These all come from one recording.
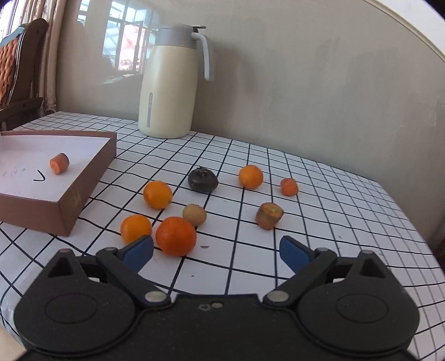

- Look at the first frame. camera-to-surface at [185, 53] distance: 37.6 cm
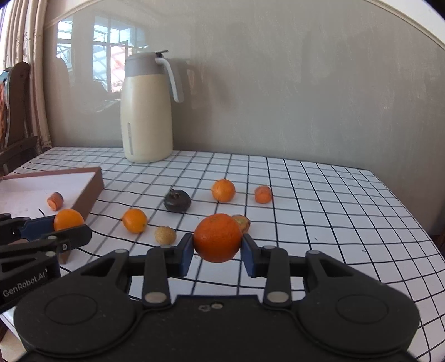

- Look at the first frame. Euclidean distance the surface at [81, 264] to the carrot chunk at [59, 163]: 26.9 cm
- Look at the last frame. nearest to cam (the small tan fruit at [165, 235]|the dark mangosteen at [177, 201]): the small tan fruit
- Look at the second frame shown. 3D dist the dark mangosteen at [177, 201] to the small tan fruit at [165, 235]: 7.9 cm
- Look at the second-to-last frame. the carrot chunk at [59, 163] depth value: 25.1 cm
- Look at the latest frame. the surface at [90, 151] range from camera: 57.5 cm
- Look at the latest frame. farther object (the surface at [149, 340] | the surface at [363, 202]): the surface at [363, 202]
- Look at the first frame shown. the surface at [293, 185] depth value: 32.4 cm
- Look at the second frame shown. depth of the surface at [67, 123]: 62.6 cm
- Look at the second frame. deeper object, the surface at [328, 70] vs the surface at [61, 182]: the surface at [328, 70]
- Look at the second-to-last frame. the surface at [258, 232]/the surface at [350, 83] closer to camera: the surface at [258, 232]
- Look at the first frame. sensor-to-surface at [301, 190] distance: 36.6 cm
